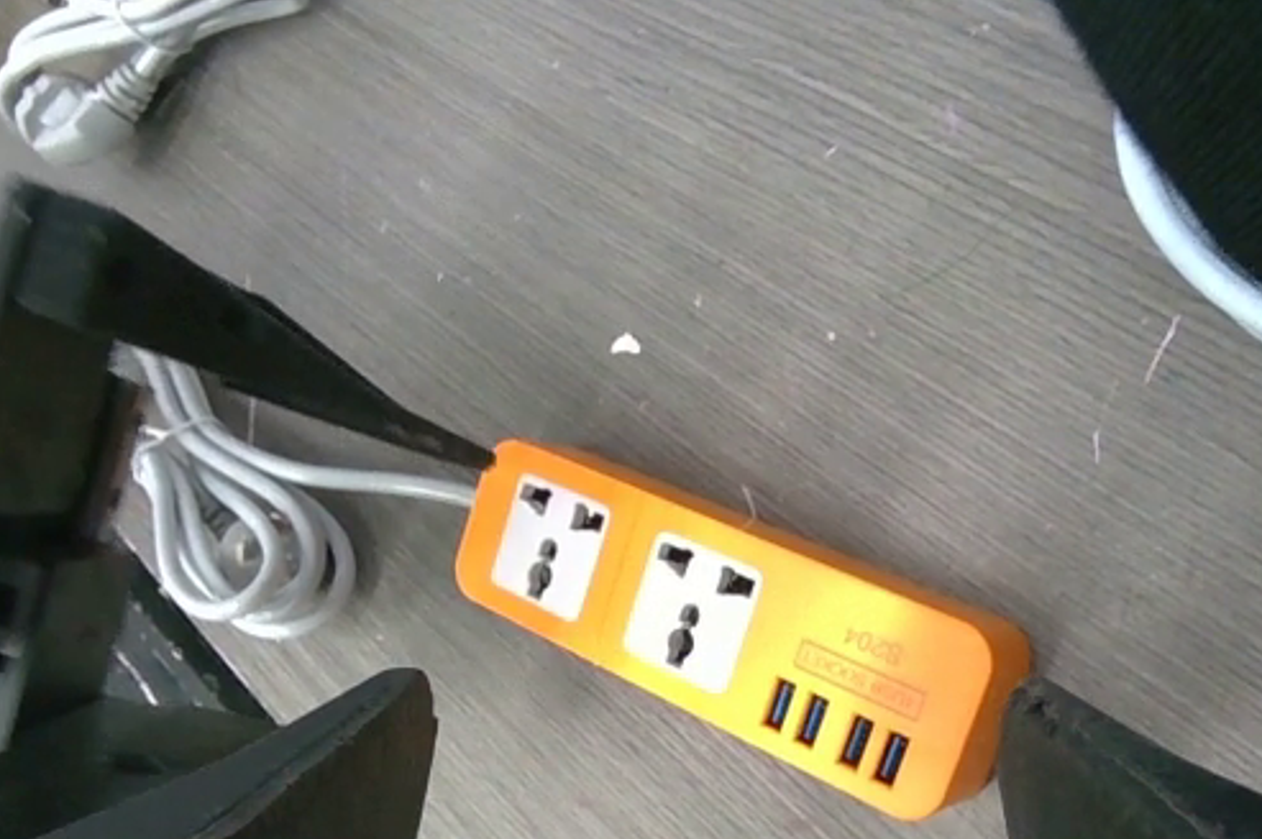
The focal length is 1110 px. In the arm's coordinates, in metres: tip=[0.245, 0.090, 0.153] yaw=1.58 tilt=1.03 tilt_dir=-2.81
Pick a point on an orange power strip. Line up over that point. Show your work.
Orange power strip: at (851, 671)
Where the gripper would land: (954, 678)
Error right in the picture ~ -0.025 m
Error up in the picture ~ 0.001 m
Picture right, in the arm's axes = (cos(yaw), sin(yaw)) = (cos(1.58), sin(1.58)) = (-0.009, 1.000)
Picture up, in the arm's axes = (-sin(yaw), cos(yaw)) = (-1.000, -0.009)
Move = error right * picture right + error up * picture up = -0.025 * (-0.009, 1.000) + 0.001 * (-1.000, -0.009) = (-0.001, -0.025) m
Goal = tip + move = (0.245, 0.090) + (-0.001, -0.025) = (0.244, 0.065) m
Length of the move = sqrt((-0.001)**2 + (-0.025)**2) = 0.025 m
Lined up before moving (within 0.02 m)? 0.025 >= 0.02, so no
